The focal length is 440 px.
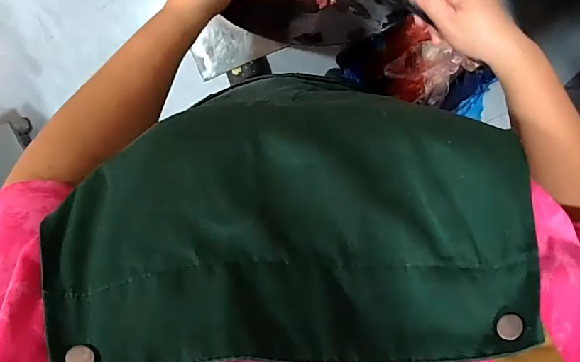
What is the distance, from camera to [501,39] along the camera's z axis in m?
0.316

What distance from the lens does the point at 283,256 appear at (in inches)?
7.38

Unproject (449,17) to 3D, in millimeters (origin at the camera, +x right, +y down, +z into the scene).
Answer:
(135, -131, 326)

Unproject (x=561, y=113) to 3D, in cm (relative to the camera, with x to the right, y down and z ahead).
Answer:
(22.7, -4.8, 31.0)

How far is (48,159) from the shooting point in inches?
11.68

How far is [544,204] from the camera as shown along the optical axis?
21.2 cm

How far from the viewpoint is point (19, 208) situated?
0.251 metres

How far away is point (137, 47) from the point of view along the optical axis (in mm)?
347

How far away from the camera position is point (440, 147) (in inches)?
8.31

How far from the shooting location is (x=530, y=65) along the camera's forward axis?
12.30 inches

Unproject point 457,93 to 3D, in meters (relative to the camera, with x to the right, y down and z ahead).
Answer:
(0.369, -0.182, 0.893)

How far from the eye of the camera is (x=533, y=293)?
7.04 inches
